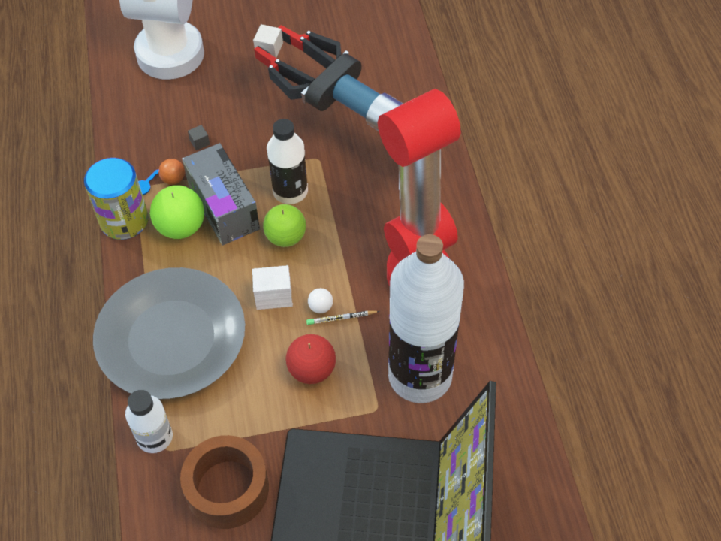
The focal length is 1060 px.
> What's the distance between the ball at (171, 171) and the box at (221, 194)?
around 0.12 m
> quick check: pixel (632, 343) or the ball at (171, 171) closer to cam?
the ball at (171, 171)
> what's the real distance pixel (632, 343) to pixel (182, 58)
around 1.33 m
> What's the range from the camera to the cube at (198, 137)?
around 1.66 m
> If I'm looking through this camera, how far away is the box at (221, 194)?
around 1.54 m
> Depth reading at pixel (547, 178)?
around 2.79 m
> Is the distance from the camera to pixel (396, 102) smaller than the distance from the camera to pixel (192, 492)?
no
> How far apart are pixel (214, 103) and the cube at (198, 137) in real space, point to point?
around 0.10 m
